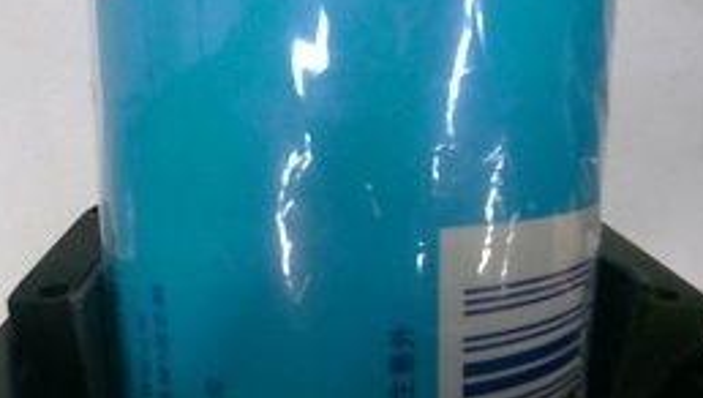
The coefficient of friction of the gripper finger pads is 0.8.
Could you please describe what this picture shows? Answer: A shiny blue item with a pale barcode panel and some printed characters sits between two black gripper fingers against a light background.
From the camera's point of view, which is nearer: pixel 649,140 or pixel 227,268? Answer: pixel 227,268
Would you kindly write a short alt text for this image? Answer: Close-up of a glossy blue package between black gripper fingers.
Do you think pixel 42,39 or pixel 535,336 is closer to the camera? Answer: pixel 535,336
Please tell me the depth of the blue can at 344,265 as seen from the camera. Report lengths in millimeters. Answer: 62 mm
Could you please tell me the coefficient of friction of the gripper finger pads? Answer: 0.8
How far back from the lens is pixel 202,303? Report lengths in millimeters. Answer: 64 mm
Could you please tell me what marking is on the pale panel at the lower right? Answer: Dark blue barcode stripes
